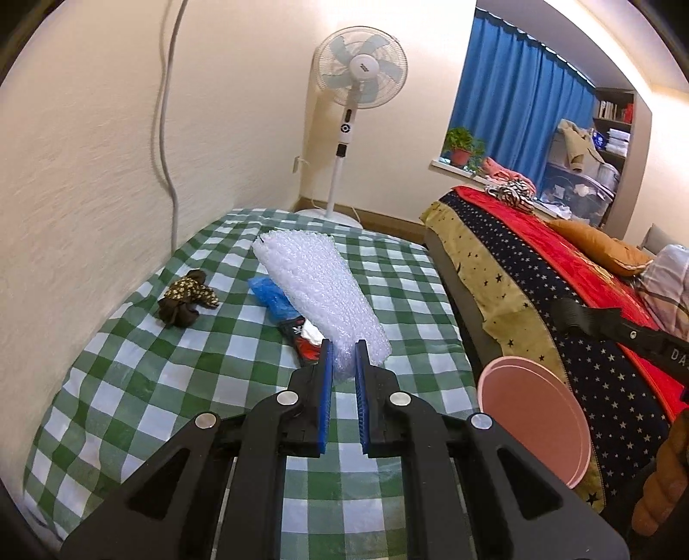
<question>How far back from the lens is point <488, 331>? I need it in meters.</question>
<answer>0.576 meters</answer>
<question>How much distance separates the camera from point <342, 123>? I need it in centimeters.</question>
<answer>115.6 centimeters</answer>
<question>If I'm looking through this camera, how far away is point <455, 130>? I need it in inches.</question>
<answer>60.3 inches</answer>
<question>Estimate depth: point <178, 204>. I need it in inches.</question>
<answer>14.0 inches</answer>
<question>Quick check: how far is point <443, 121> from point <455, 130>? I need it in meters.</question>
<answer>0.323 meters</answer>
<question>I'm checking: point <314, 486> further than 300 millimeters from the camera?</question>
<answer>no</answer>
